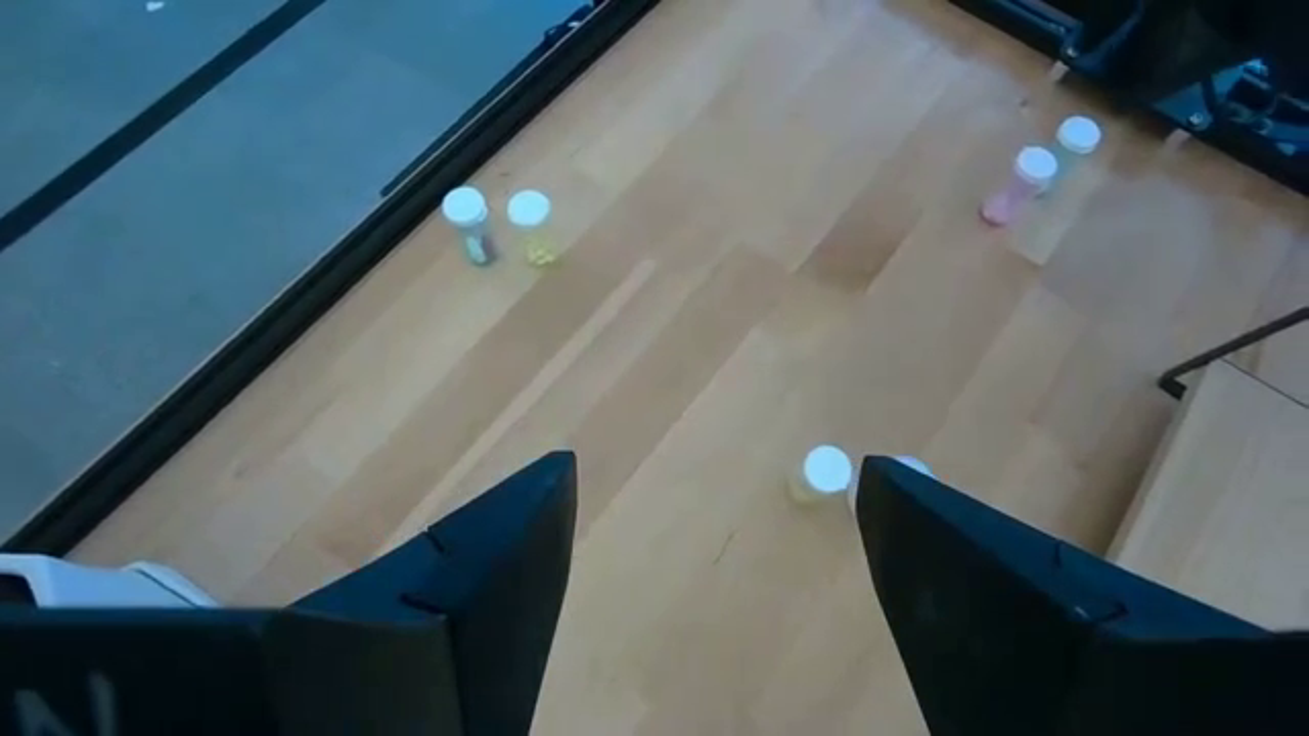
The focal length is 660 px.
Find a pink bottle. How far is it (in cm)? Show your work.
Location: (1033, 164)
Opposite edges: (984, 219), (1050, 152)
Apparent size = sqrt((1050 - 984)**2 + (219 - 152)**2) = 94 px
Physical size ~ 6.5 cm
Depth = focal length * physical size / apparent size = 660 * 6.5 / 94 = 45.6 cm
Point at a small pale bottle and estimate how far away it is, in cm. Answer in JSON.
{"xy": [528, 203], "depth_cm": 42.9}
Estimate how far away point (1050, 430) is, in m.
0.449
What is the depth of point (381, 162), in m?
1.555
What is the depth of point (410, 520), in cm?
42.1
